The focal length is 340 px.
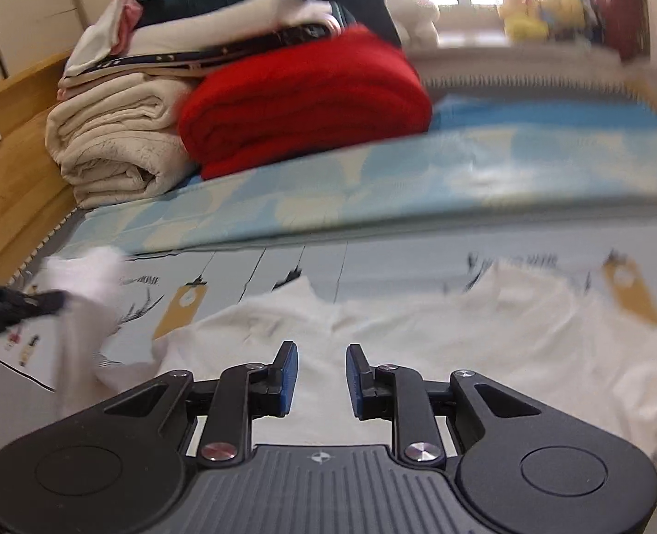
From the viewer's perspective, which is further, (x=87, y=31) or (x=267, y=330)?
(x=87, y=31)

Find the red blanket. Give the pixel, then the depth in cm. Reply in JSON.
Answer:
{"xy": [302, 99], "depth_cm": 64.8}

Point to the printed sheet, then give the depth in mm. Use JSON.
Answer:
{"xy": [279, 266], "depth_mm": 510}

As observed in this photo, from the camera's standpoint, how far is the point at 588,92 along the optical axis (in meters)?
0.777

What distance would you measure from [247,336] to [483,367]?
0.270m

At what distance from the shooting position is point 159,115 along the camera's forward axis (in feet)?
2.494

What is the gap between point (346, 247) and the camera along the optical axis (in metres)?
0.504

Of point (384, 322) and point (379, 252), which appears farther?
point (379, 252)

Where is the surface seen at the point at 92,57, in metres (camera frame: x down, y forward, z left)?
(-0.620, 0.697, 0.686)

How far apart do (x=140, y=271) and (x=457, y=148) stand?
66.0 cm

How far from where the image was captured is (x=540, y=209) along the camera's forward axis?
45.5cm

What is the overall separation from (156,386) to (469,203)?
496mm

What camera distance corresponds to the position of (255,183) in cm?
73.1

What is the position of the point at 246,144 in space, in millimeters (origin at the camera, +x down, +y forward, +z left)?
(-290, 772, 193)

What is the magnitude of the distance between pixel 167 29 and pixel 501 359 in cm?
102.1

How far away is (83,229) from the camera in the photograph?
0.867m

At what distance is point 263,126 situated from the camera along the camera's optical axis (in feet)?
2.348

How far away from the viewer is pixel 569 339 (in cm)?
29.4

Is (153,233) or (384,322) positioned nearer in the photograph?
(384,322)
